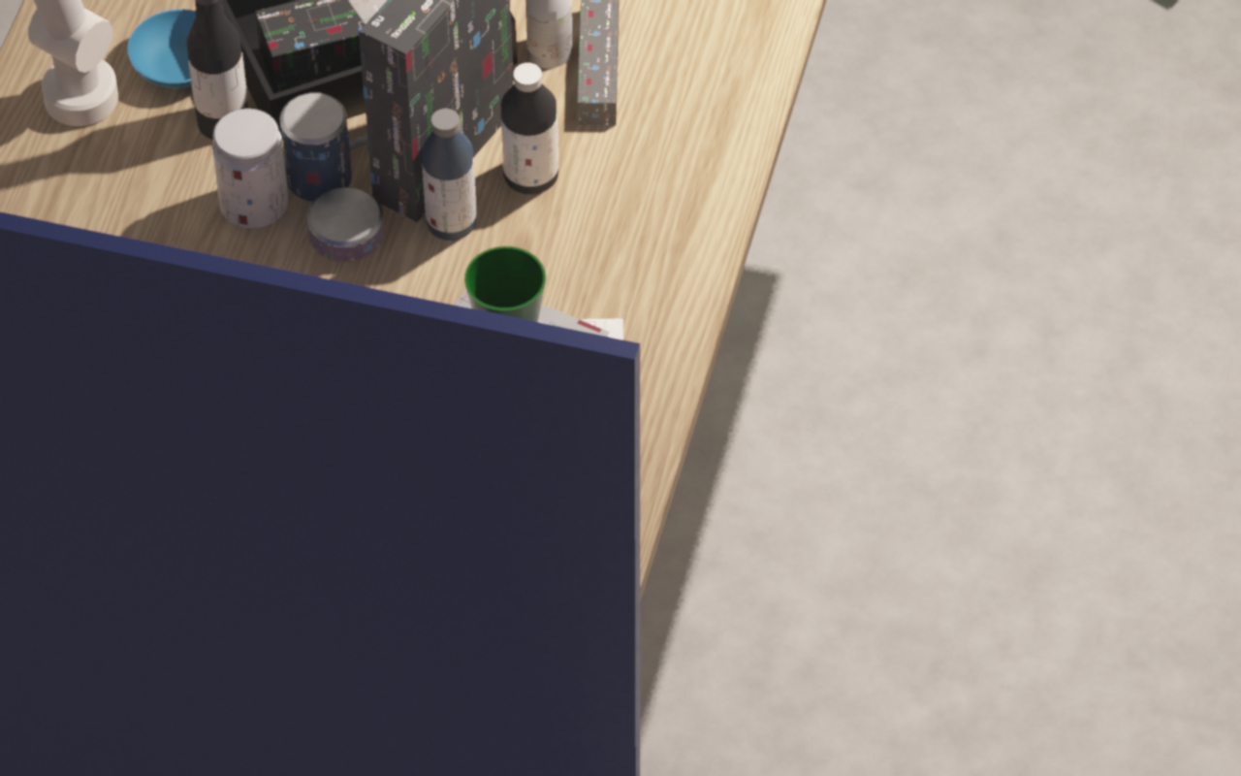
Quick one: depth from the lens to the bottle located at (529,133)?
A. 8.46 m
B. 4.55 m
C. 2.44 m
B.
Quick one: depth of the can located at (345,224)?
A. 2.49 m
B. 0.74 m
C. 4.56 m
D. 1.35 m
C.
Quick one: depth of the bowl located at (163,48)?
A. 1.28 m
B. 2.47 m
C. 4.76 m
C.
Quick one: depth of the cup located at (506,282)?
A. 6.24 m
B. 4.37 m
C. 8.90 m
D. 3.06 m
B.
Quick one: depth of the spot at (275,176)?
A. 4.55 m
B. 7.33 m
A.
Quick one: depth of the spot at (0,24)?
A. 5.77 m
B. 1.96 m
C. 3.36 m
A.
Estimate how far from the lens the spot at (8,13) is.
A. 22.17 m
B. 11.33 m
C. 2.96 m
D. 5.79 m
D.
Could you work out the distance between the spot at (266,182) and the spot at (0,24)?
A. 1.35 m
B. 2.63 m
A.
